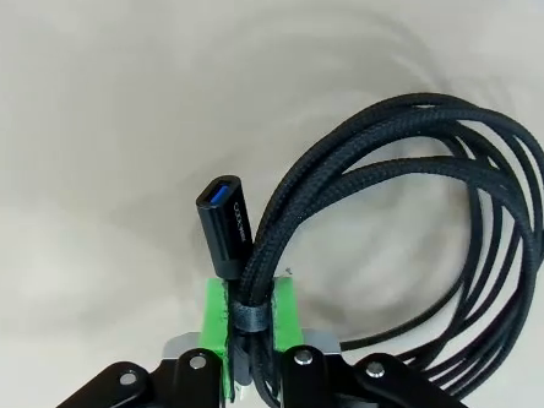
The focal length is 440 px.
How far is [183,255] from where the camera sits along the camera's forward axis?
176 millimetres

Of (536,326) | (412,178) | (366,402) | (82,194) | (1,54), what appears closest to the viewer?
(366,402)

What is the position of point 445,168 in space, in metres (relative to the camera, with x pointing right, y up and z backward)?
(0.060, 0.012, -0.145)

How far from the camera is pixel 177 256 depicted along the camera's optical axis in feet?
0.58

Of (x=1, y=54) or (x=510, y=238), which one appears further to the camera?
(x=510, y=238)

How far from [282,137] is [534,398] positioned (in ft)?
0.94

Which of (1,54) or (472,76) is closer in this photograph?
(1,54)

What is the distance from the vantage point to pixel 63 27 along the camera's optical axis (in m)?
0.13

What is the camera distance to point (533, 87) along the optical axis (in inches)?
6.81

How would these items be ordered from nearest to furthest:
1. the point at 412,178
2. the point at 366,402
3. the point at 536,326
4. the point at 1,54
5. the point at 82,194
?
the point at 366,402 < the point at 1,54 < the point at 82,194 < the point at 412,178 < the point at 536,326

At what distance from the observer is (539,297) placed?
228 millimetres

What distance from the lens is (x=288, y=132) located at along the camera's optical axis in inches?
6.42

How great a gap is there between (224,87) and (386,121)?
0.06 metres

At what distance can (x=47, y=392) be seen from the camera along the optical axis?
195mm

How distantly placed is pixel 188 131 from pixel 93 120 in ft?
0.11

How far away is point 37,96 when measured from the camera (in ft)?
0.46

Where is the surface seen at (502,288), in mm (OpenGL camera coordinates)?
(123, -45, -212)

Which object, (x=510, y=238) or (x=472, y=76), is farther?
(x=510, y=238)

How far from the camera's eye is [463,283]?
0.672 ft

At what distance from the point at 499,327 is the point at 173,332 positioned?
15.1 cm

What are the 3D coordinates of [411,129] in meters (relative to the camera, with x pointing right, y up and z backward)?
(0.045, 0.024, -0.137)

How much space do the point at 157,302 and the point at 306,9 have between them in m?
0.13

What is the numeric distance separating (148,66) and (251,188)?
5.9 cm
